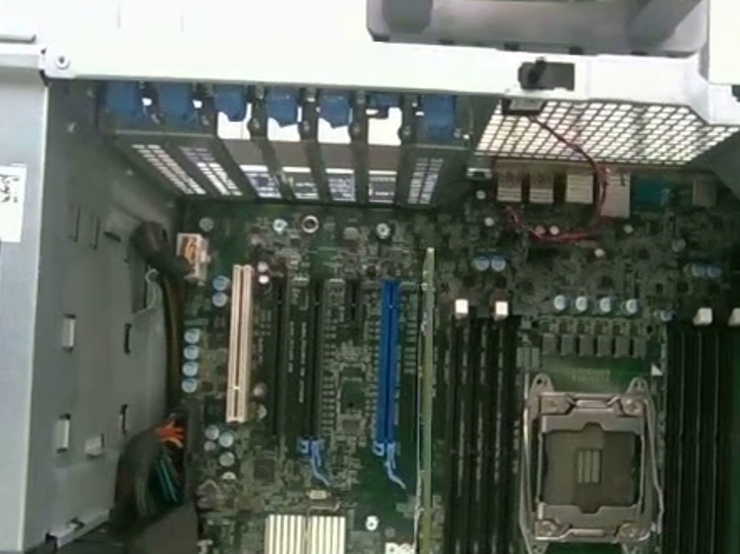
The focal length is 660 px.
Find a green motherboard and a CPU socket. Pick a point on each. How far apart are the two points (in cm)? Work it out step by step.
Green motherboard: at (371, 347), depth ≈ 37.3 cm
CPU socket: at (590, 481), depth ≈ 37.1 cm
Offset across the image ≈ 14.5 cm
Depth offset = 37.3 − 37.1 = 0.2 cm
Total distance = √(offset across the image² + depth offset²) = √(14.5² + 0.2²) = 14.5 cm
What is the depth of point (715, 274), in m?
0.37
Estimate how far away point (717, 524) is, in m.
0.37
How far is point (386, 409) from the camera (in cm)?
36.3
